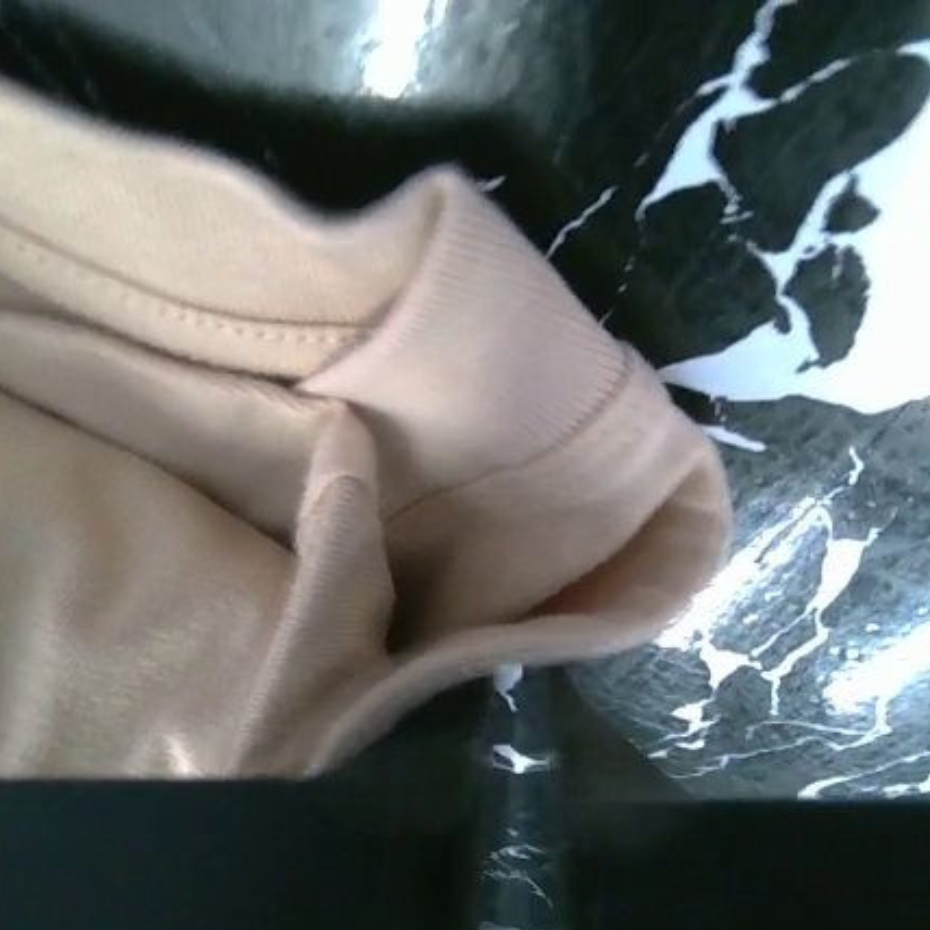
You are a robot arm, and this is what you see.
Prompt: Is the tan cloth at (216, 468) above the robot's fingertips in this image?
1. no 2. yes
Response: 2

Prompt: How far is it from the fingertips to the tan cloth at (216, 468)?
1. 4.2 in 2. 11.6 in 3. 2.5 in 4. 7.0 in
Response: 3

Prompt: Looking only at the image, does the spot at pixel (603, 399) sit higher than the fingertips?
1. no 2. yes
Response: 2

